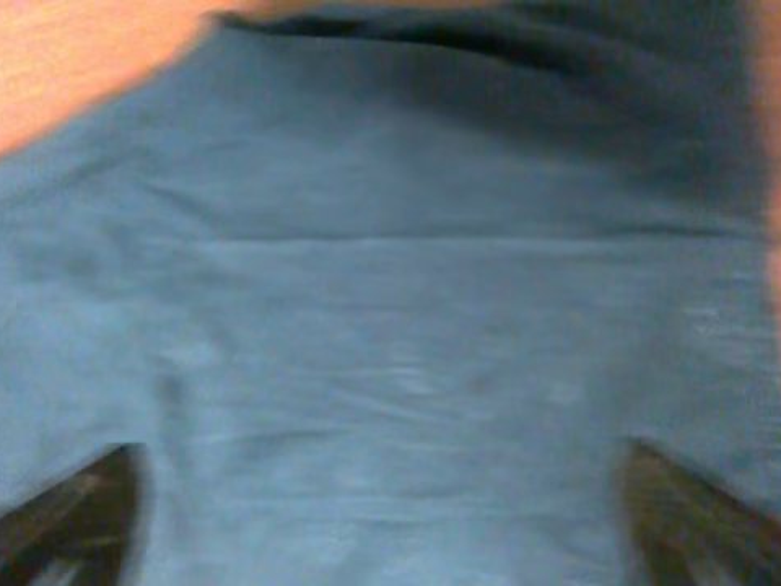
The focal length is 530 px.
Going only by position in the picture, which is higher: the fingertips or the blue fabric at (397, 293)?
The blue fabric at (397, 293) is higher in the picture.
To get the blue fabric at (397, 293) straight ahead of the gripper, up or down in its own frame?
Shift down.
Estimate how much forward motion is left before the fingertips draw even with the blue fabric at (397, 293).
Something like 5.3 inches.
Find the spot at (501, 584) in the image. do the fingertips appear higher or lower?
In the image, the fingertips appear higher than the spot at (501, 584).
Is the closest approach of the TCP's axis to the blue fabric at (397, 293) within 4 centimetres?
yes
